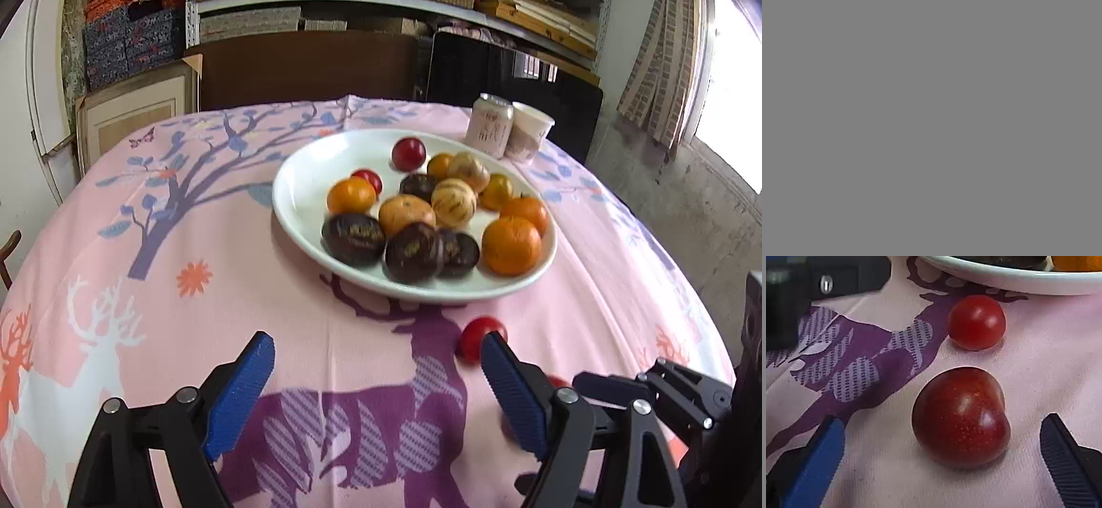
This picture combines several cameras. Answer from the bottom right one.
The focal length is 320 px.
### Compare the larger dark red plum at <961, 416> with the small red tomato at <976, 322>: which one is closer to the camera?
larger dark red plum

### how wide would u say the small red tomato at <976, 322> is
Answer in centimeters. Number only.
3.0

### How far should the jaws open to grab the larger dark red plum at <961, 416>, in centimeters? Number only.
3.7

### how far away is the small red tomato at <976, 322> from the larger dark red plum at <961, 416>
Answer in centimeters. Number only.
5.9

